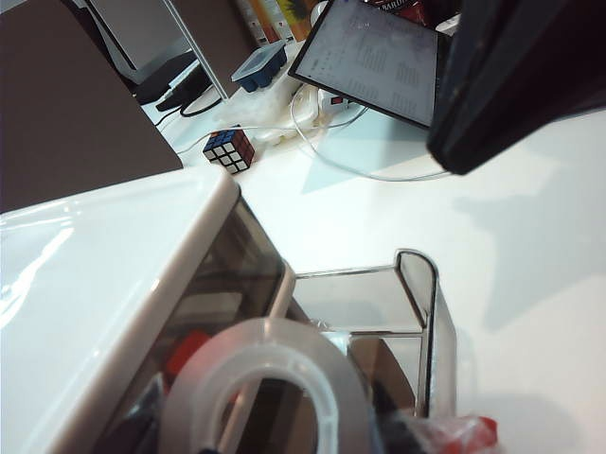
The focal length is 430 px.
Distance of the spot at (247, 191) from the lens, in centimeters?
approximately 68.1 cm
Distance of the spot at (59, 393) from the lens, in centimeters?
approximately 10.5 cm
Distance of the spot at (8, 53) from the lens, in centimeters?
approximately 50.8 cm
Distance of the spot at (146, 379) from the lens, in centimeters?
approximately 12.4 cm
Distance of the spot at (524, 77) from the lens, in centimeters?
approximately 9.5 cm
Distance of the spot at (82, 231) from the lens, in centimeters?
approximately 17.1 cm
